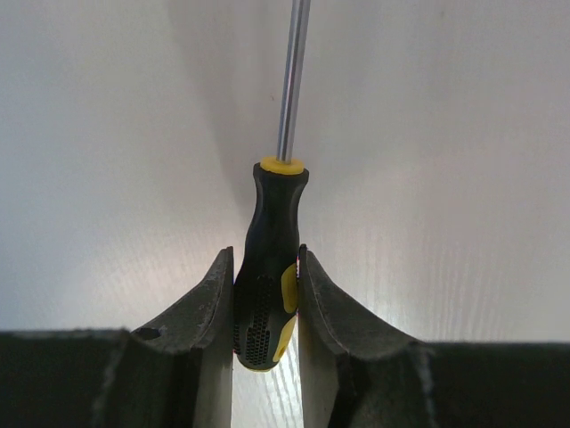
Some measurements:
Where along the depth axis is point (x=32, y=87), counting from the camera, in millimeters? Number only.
142
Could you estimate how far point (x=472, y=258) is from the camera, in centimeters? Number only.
17.9
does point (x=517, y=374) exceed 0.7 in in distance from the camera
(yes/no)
Yes.
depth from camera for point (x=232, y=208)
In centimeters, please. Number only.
16.6
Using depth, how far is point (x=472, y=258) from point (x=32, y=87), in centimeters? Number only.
19.8
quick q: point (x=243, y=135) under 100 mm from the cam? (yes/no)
No.
